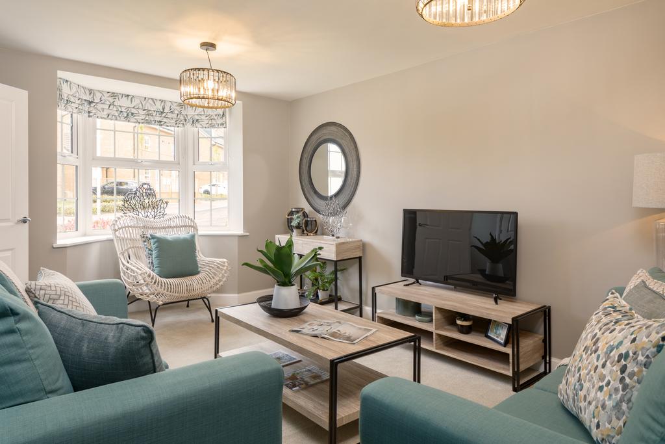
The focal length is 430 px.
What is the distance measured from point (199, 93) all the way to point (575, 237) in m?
2.88

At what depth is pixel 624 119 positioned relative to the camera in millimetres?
2658

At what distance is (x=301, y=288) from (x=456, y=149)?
224 centimetres

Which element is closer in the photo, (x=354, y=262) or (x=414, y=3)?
(x=414, y=3)

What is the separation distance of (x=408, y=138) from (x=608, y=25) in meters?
1.68

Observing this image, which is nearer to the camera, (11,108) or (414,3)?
(414,3)

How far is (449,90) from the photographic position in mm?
3592

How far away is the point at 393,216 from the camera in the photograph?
4066 millimetres

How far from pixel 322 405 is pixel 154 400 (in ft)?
3.78

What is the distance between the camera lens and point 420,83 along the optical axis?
12.5 feet

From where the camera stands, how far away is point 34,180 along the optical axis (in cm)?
359

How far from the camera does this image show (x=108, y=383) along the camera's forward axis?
118 centimetres

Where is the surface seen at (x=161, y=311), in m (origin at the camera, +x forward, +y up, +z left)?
(4.49, -0.95, 1.81)

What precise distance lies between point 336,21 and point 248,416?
255 cm

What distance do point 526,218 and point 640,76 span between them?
1.10 metres

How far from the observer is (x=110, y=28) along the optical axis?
3041 mm

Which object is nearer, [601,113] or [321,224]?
[601,113]

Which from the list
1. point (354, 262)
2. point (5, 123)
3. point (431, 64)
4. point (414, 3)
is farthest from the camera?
point (354, 262)

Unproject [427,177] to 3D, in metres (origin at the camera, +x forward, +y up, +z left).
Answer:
(3.77, 0.40, -0.84)

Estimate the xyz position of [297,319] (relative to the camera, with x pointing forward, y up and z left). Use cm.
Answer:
(262, -60, 21)

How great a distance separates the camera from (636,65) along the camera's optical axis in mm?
2600

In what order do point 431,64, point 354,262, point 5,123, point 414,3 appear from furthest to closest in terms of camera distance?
point 354,262, point 431,64, point 5,123, point 414,3

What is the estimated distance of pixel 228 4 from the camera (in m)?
2.66
